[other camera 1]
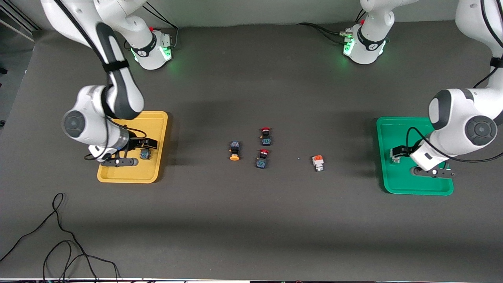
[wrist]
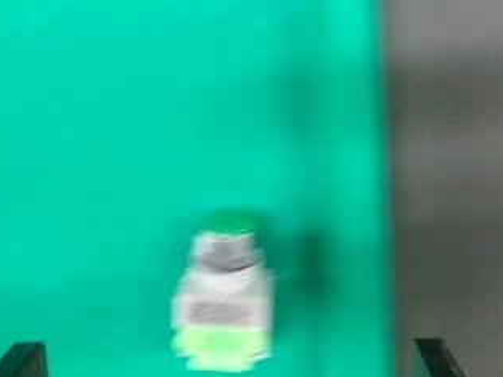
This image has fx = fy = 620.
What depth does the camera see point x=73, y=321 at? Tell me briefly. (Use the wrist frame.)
About 30.2 cm.
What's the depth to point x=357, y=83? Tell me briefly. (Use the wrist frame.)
Looks like 22.5 cm.
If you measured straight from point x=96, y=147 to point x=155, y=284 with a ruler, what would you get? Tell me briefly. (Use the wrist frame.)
roughly 6.9 cm
